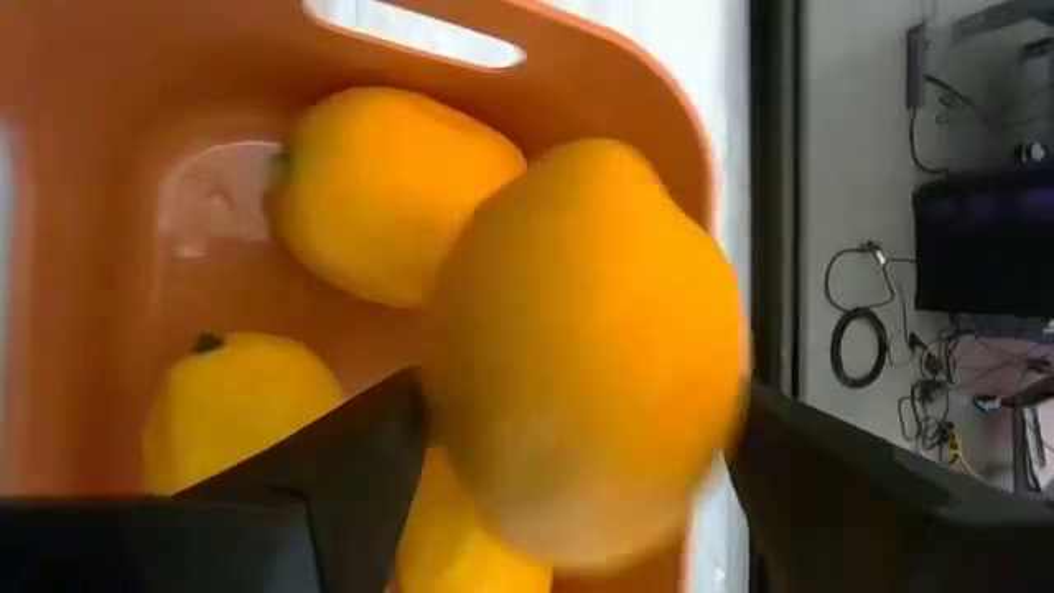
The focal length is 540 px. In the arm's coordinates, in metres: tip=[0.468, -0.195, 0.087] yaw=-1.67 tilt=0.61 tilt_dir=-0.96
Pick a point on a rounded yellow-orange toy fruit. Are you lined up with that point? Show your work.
Rounded yellow-orange toy fruit: pixel (585, 354)
Where the gripper would land if it went straight down: (583, 392)
Offset right in the image ≈ -0.018 m
Offset up in the image ≈ 0.009 m
Image right, in the arm's axes = (cos(yaw), sin(yaw)) = (cos(-1.67), sin(-1.67)) = (-0.099, -0.995)
Image up, in the arm's axes = (-sin(yaw), cos(yaw)) = (0.995, -0.099)
Move = offset right × image right + offset up × image up = -0.018 × (-0.099, -0.995) + 0.009 × (0.995, -0.099) = (0.011, 0.017) m
New position = tip + move = (0.468, -0.195) + (0.011, 0.017) = (0.479, -0.178) m
Length of the move = √(0.011² + 0.017²) = 0.02025 m
Lined up (within 0.02 m)? 0.02025 ≥ 0.02, so no
